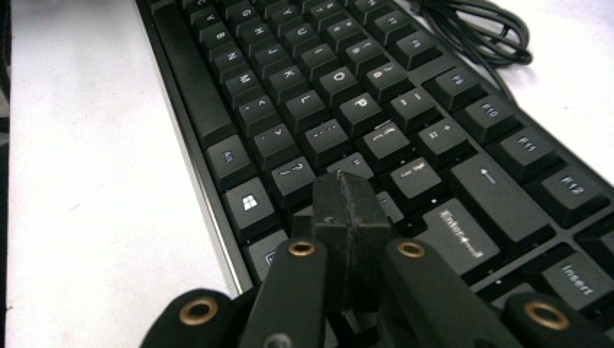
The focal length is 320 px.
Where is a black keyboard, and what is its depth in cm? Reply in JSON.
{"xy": [319, 89], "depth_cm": 14.4}
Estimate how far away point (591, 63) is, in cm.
15.5
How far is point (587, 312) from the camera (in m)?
0.09
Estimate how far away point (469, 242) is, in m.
0.10
